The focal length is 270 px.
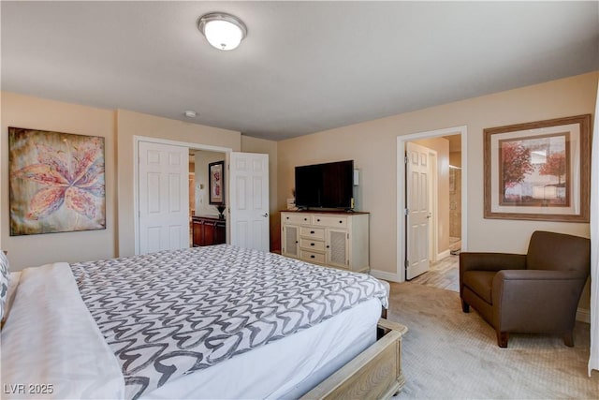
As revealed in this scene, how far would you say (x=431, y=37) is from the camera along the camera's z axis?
1.95 metres

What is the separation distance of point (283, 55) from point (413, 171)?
107 inches

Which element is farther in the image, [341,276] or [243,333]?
[341,276]

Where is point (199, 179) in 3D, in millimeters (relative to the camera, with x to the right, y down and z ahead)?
(-2332, -482, 6398)

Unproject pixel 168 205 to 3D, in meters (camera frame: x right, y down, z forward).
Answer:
(-1.90, 0.08, 3.97)

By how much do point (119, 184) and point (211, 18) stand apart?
272cm

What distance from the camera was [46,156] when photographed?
3109mm

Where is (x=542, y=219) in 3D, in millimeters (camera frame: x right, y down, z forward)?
(2478, 201, 2791)

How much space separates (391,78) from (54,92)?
139 inches

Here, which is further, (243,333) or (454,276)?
(454,276)

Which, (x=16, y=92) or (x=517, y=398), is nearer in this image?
(x=517, y=398)

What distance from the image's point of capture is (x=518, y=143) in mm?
2912

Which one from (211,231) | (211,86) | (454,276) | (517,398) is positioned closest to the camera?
(517,398)

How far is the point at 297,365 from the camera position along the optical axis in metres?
1.21

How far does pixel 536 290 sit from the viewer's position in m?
2.09

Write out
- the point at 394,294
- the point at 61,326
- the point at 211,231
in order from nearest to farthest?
the point at 61,326 < the point at 394,294 < the point at 211,231

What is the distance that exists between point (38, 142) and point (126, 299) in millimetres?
2870

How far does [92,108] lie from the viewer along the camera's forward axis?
346cm

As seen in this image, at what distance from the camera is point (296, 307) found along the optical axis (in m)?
1.31

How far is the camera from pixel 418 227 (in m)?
4.20

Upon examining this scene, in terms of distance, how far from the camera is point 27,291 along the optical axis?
1.44 metres

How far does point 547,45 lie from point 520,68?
397mm

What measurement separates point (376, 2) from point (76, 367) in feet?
7.04
